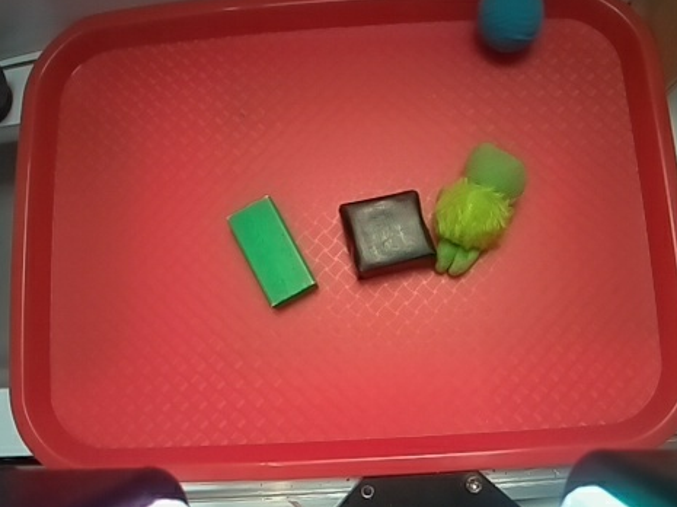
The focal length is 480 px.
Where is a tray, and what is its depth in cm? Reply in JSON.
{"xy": [136, 114], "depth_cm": 30.2}
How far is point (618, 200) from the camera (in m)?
0.298
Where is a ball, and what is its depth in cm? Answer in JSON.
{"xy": [511, 15], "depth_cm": 28.4}
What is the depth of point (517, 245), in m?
0.295
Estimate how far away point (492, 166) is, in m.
0.271
